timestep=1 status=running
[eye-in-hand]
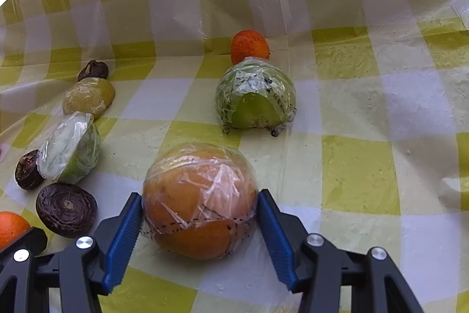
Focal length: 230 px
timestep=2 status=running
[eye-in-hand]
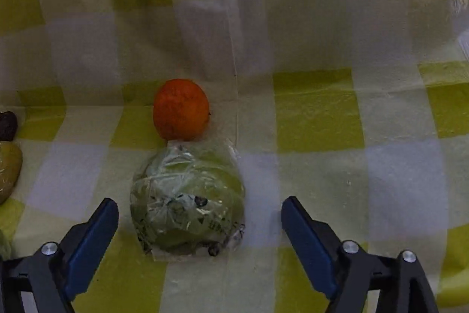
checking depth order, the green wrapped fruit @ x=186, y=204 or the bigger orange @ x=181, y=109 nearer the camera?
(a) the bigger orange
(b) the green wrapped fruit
b
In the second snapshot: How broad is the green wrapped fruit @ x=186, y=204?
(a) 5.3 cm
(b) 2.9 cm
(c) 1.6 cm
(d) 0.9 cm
a
